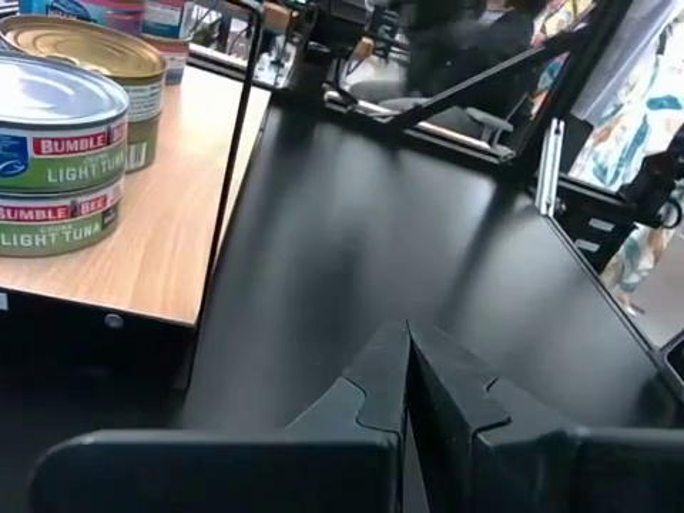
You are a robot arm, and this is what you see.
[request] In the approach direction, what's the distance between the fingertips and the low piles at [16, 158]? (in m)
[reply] Approximately 0.088 meters
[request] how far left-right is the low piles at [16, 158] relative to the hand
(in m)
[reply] Left: 0.151 meters
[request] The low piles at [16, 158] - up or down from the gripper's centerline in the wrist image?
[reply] Up
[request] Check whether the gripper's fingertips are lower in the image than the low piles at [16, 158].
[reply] Yes
